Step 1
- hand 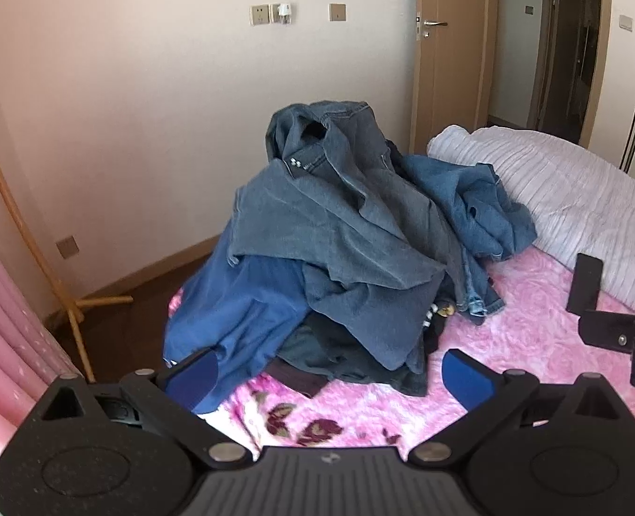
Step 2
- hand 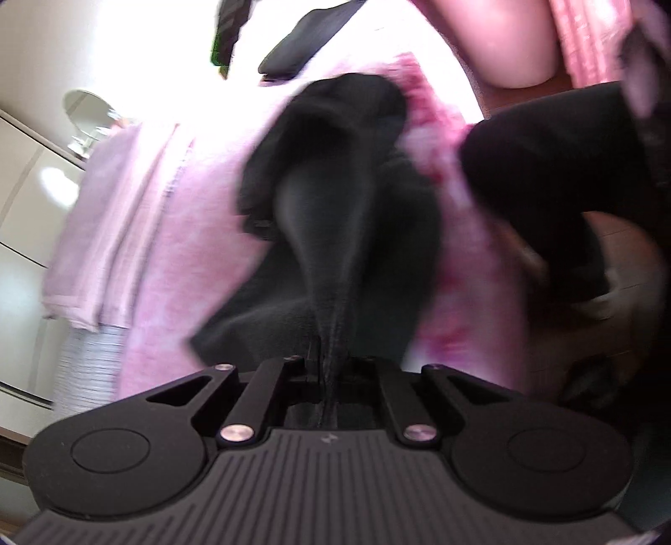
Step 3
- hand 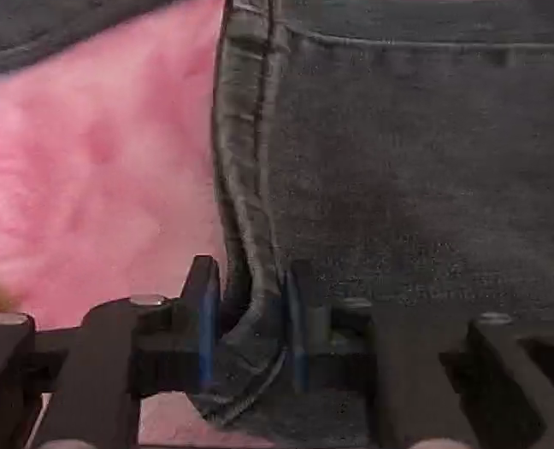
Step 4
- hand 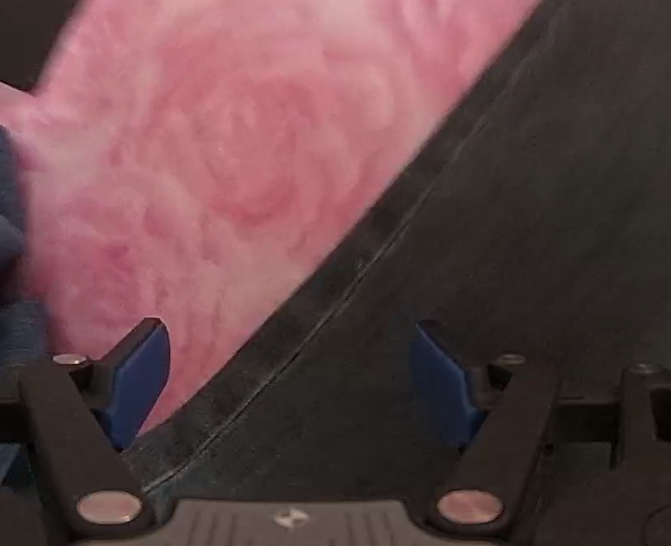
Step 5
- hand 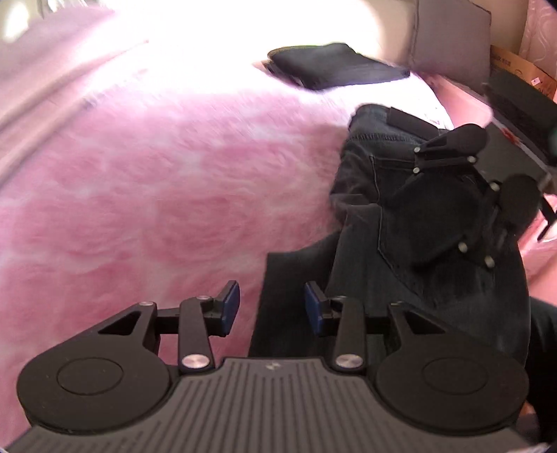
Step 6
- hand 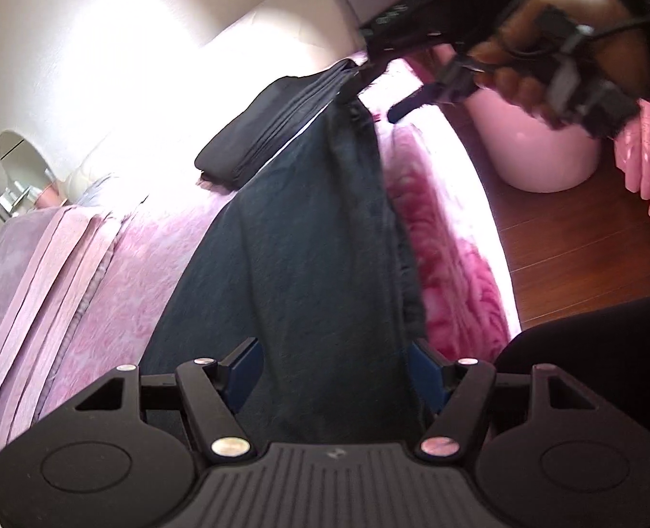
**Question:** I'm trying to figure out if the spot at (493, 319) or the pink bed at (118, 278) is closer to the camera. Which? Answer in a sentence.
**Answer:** The spot at (493, 319) and the pink bed at (118, 278) differ in depth, and the closer of them is the spot at (493, 319).

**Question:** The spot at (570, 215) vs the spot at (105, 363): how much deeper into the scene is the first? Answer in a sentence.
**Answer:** With the spot at (105, 363) set to zero depth, the spot at (570, 215) sits at 31.3 cm.

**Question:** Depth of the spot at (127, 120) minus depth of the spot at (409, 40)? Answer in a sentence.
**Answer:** With the spot at (409, 40) set to zero depth, the spot at (127, 120) sits at 83.7 cm.

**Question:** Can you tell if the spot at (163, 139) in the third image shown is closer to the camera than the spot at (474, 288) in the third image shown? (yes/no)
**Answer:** no

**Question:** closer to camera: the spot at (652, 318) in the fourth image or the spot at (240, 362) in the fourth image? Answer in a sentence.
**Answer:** Out of the spot at (652, 318) in the fourth image and the spot at (240, 362) in the fourth image, closest to the camera is the spot at (652, 318) in the fourth image.

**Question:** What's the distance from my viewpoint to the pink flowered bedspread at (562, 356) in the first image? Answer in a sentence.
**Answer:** From where the picture was taken, the pink flowered bedspread at (562, 356) in the first image is about 51.8 cm away.

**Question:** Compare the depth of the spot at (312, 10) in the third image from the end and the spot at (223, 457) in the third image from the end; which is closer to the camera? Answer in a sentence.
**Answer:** Between the spot at (312, 10) in the third image from the end and the spot at (223, 457) in the third image from the end, the lens is nearest to the spot at (223, 457) in the third image from the end.

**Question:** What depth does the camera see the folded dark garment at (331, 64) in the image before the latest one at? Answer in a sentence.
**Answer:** The folded dark garment at (331, 64) in the image before the latest one appears at a camera distance of 47.5 cm.

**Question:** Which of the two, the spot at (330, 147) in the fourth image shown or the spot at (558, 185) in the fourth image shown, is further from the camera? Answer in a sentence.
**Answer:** Measured from the camera, the farther of the spot at (330, 147) in the fourth image shown and the spot at (558, 185) in the fourth image shown is the spot at (330, 147) in the fourth image shown.

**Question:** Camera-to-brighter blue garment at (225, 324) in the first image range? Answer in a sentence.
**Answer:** The estimated depth of the brighter blue garment at (225, 324) in the first image from the camera is 49.8 cm.

